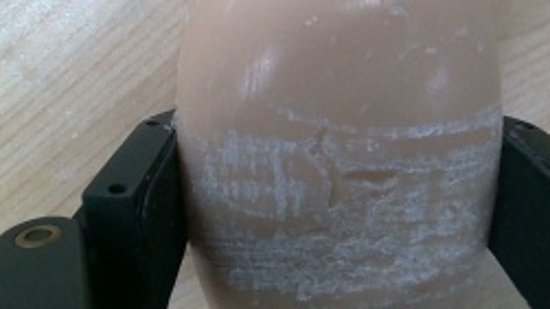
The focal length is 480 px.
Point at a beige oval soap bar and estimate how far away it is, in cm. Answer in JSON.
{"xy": [338, 117], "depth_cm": 6.6}
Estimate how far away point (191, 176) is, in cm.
7.5
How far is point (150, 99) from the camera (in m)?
0.101
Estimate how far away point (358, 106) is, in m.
0.066
